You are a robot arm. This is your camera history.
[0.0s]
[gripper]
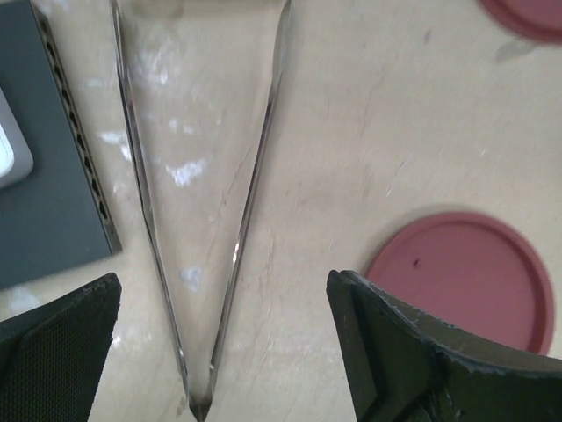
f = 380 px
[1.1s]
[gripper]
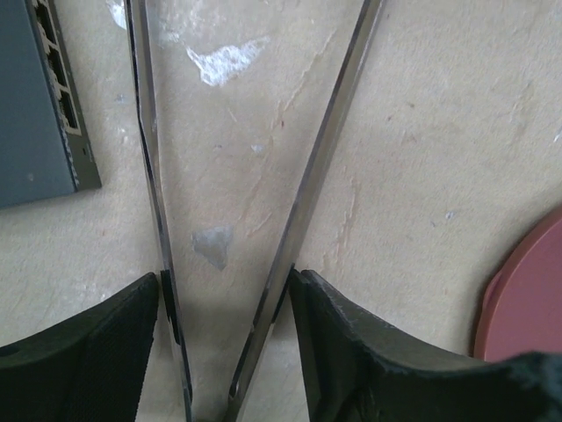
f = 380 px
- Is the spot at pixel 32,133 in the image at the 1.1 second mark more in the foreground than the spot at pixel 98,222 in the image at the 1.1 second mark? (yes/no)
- Yes.
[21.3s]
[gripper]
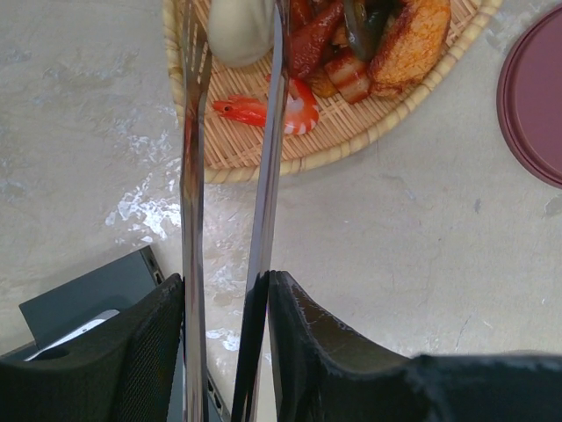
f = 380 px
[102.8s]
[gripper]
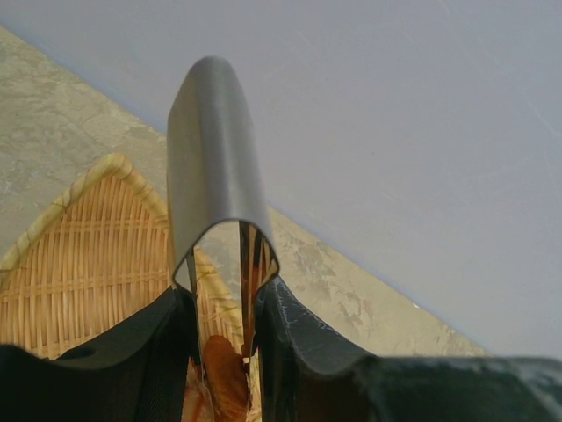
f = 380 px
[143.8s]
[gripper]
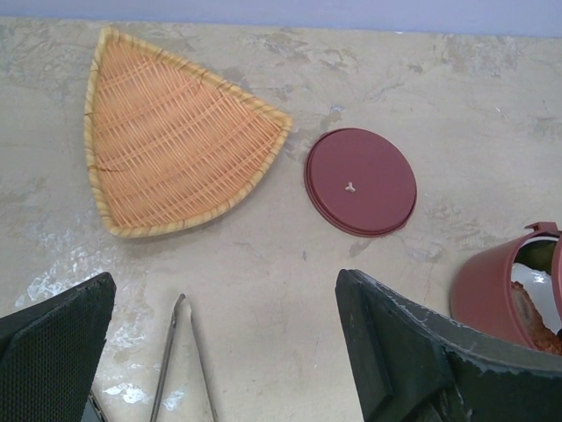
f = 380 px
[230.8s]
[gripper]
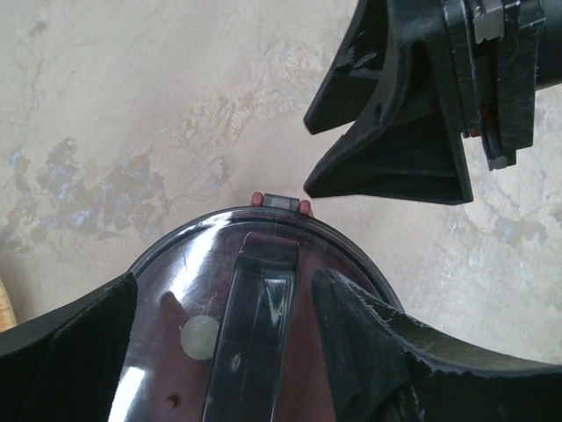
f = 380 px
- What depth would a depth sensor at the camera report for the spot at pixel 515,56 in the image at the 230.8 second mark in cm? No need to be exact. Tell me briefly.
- Looks like 12 cm.
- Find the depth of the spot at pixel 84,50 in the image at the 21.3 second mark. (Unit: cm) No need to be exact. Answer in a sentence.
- The depth is 28 cm.
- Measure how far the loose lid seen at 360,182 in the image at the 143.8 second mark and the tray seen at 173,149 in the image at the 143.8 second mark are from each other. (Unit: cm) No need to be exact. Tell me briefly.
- About 22 cm, straight-line.
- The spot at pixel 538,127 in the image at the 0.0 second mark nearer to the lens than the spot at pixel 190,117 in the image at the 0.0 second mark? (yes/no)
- No.
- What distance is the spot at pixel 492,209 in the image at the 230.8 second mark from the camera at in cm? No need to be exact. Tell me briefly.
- 38 cm, roughly.
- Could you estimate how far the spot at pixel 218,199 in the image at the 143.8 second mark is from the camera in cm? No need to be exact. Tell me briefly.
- About 40 cm from the camera.
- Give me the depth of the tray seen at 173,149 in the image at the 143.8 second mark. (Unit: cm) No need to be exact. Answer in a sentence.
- That's 42 cm.
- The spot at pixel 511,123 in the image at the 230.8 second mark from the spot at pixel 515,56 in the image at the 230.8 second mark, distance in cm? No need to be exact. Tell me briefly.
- ~3 cm
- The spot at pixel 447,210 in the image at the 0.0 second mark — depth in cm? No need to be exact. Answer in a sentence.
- Its depth is about 28 cm.
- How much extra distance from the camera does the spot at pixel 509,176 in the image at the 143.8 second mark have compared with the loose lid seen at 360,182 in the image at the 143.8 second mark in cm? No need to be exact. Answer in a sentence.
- It's 8 cm deeper.
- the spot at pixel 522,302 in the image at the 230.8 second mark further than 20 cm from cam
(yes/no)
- Yes.
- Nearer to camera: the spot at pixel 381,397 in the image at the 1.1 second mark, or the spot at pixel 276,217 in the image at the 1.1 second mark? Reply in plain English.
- Closer: the spot at pixel 381,397 in the image at the 1.1 second mark
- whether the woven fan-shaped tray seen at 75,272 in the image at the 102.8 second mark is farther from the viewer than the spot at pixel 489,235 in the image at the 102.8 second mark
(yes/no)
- No.
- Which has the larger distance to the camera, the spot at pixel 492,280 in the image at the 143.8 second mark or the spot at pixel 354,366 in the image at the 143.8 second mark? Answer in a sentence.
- The spot at pixel 492,280 in the image at the 143.8 second mark, it's more distant.
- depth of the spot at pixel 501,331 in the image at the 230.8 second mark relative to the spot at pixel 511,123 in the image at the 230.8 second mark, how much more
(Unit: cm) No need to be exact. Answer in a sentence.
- That's about 21 cm.
